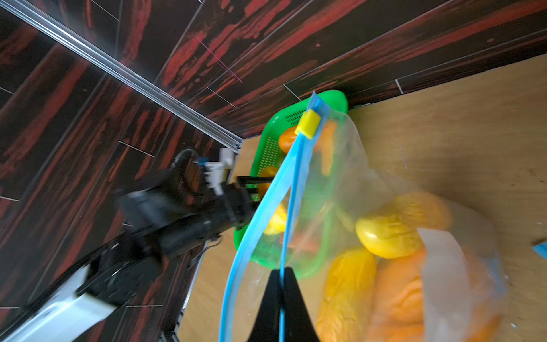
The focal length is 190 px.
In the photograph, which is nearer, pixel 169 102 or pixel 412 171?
pixel 412 171

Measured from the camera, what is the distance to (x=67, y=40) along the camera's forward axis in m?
0.545

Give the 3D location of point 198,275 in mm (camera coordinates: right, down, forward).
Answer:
(-281, 355, 688)

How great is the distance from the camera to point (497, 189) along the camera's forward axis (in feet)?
0.873

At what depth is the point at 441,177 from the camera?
0.314 metres

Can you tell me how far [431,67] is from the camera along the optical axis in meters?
0.351

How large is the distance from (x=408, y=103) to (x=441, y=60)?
0.269ft

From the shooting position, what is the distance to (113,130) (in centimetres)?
62.7

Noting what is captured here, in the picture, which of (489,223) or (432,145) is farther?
(432,145)

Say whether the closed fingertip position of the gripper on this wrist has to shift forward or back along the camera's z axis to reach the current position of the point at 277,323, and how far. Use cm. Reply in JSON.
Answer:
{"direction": "back", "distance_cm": 3.1}

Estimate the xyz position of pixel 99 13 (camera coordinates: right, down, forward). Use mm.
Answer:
(-418, -340, 447)

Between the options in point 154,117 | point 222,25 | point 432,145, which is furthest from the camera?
point 154,117

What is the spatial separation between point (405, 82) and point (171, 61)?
57.8 cm

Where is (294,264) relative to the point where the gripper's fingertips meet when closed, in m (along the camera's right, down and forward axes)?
(0.013, 0.017, 0.051)

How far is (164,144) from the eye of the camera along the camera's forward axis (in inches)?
28.68

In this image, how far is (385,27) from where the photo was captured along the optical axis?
12.21 inches

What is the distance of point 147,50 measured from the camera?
512 millimetres

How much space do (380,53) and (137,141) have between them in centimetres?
75.9

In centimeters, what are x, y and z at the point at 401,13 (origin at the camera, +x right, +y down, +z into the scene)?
(18.7, -21.9, 28.7)

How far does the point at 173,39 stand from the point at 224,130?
1.374 feet

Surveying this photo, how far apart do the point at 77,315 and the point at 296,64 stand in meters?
0.508

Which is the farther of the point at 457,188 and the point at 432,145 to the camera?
the point at 432,145

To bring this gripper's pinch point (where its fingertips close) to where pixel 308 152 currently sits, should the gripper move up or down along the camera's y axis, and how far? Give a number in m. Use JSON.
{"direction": "up", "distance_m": 0.058}

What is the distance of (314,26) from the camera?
33.7cm

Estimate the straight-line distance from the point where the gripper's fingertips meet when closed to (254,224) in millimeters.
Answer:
28

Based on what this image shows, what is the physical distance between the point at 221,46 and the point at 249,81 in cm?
10.5

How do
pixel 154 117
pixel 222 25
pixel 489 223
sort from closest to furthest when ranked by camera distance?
pixel 489 223 → pixel 222 25 → pixel 154 117
